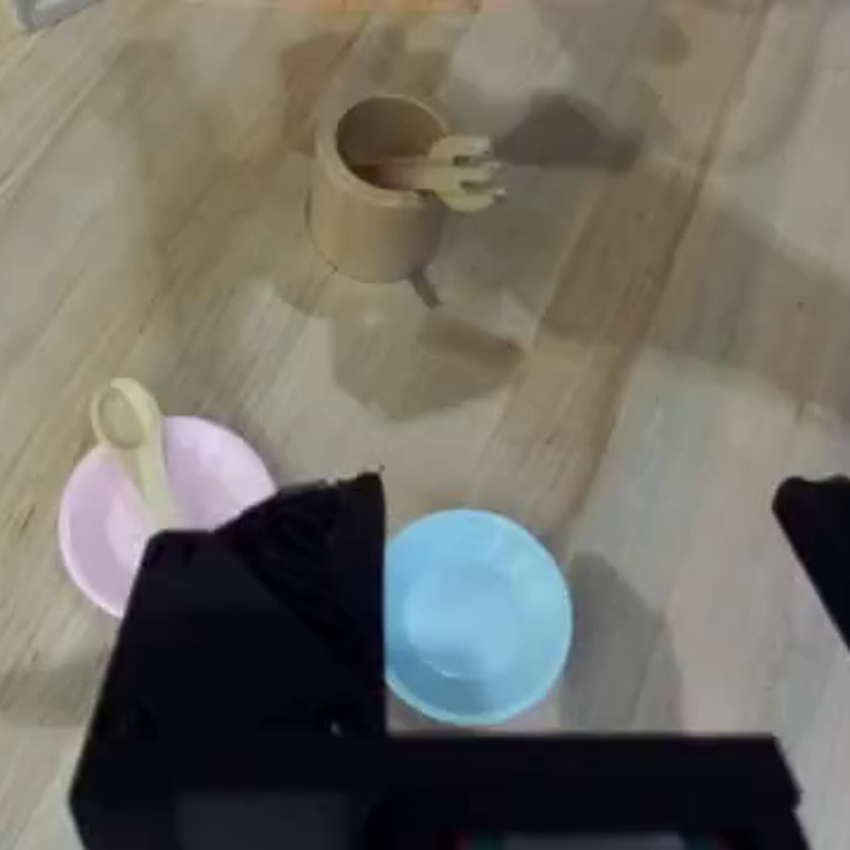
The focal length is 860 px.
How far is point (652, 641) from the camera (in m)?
0.34
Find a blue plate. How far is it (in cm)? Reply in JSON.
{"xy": [475, 589], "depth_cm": 32.9}
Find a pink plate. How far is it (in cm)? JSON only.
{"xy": [218, 473], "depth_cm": 32.9}
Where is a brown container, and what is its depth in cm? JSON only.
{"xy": [376, 225], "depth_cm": 33.6}
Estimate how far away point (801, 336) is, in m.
0.39
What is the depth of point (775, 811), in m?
0.08
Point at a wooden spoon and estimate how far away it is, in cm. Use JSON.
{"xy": [123, 404], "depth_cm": 32.3}
